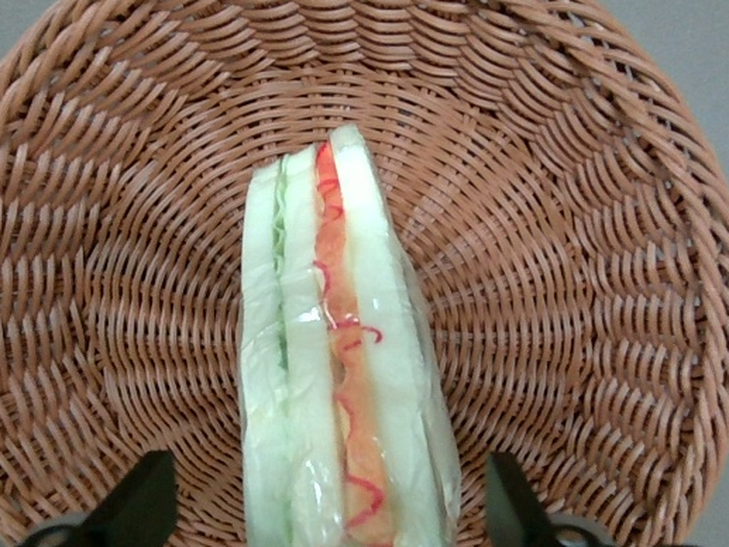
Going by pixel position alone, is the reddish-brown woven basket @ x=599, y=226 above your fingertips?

Yes.

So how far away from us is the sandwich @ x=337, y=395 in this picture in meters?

Around 0.139 meters.

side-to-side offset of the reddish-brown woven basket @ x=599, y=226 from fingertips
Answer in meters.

I'd say 0.099 meters to the right.

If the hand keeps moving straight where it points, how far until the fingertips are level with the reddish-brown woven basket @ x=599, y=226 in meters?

That'd be 0.058 meters.

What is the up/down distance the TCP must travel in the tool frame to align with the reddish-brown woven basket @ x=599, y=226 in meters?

Go 0.067 meters up.

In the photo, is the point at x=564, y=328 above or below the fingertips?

In the photo, the point at x=564, y=328 is above the fingertips.

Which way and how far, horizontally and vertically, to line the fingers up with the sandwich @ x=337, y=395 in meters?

Roughly 0.002 meters to the right and 0.029 meters up.

